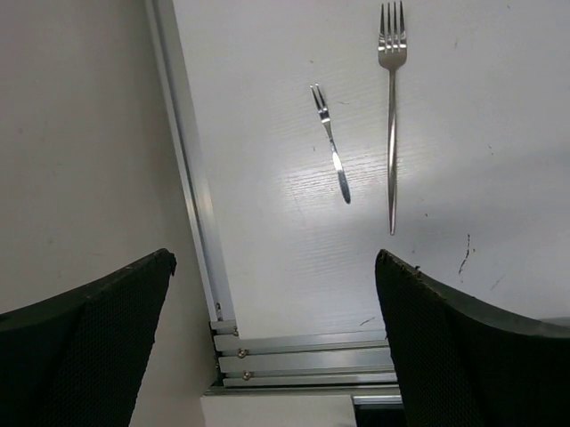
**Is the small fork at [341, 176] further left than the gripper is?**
No

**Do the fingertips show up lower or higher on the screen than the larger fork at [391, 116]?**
Lower

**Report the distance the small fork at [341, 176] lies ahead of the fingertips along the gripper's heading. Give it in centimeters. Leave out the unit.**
18.8

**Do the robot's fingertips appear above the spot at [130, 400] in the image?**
Yes

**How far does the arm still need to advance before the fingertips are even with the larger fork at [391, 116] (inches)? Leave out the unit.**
8.6

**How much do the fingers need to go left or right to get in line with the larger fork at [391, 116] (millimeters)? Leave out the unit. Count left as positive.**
-111

